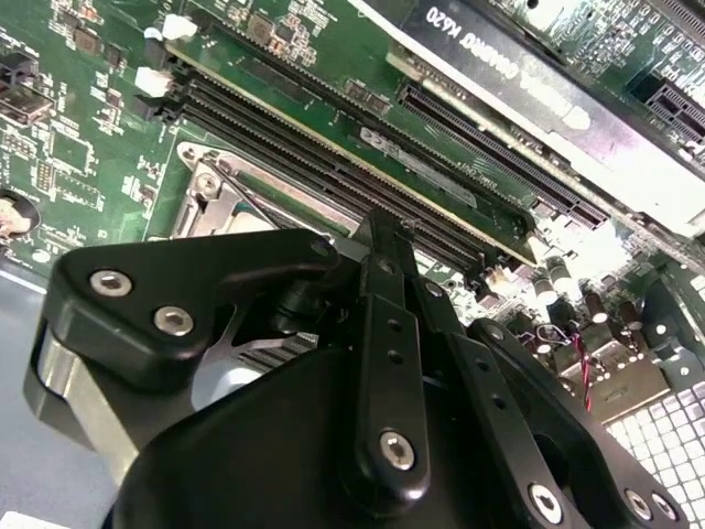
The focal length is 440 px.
Depth-wise, which is further back, the surface at (386, 262) or the surface at (127, 63)? Answer in JSON. Answer: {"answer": "surface at (127, 63)"}
Depth-wise, which is further back, the surface at (313, 141) or the surface at (651, 150)? Answer in JSON. Answer: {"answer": "surface at (313, 141)"}
Depth-wise, which is further back, the surface at (163, 290) or the surface at (240, 243)? Answer in JSON. Answer: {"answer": "surface at (240, 243)"}
The surface at (159, 218) — depth? I need it in centimeters. Round it. Answer in JSON. Answer: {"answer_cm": 20}
Find the distance between the surface at (313, 141) and the surface at (163, 290). I need it in centimeters. Round it. Answer in JSON. Answer: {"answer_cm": 10}
